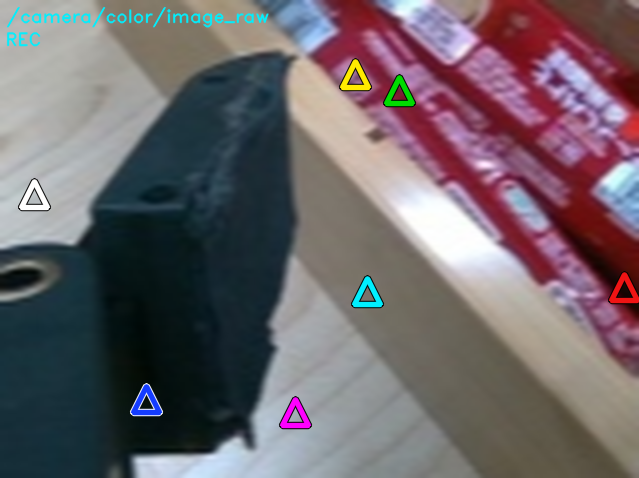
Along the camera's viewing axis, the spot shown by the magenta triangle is 0.22 m out.
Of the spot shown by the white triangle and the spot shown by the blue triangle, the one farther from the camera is the spot shown by the white triangle.
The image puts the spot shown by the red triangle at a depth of 0.18 m.
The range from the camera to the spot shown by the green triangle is 0.19 m.
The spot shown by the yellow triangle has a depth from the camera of 0.19 m.
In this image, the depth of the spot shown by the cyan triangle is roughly 0.20 m.
